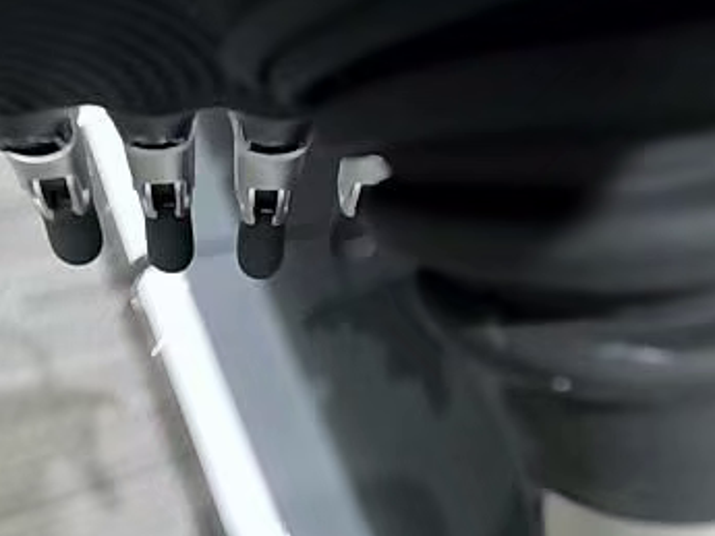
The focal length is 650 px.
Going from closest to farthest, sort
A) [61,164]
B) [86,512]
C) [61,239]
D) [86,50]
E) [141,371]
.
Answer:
1. [86,50]
2. [61,164]
3. [61,239]
4. [86,512]
5. [141,371]

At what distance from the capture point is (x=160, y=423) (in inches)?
23.81

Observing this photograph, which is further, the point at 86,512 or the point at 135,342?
the point at 135,342

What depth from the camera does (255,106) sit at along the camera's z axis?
8.8 centimetres

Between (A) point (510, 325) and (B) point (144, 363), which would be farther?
(B) point (144, 363)

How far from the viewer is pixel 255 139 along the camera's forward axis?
14.5 centimetres

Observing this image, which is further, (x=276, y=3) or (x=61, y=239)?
(x=61, y=239)

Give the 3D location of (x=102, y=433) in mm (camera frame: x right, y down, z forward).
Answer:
(-246, 160, 578)

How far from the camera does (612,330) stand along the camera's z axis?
5.6 centimetres

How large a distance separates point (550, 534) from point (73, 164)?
12.4cm

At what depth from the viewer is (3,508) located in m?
0.519

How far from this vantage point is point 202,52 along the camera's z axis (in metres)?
0.080

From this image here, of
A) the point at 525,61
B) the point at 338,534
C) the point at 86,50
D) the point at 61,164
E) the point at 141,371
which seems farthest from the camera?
the point at 141,371

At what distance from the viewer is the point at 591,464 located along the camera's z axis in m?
0.063

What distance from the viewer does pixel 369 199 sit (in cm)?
7.0

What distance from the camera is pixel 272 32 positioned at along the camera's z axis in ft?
0.226

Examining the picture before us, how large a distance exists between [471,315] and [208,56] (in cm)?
4.5

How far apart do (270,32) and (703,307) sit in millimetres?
48

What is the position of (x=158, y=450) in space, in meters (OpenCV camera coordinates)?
(-0.196, 0.180, 0.594)

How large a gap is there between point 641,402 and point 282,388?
44.9 cm

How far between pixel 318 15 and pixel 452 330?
0.033 m

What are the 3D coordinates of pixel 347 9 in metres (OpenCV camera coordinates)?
(-0.001, -0.023, 0.062)

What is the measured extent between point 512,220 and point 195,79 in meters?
0.049
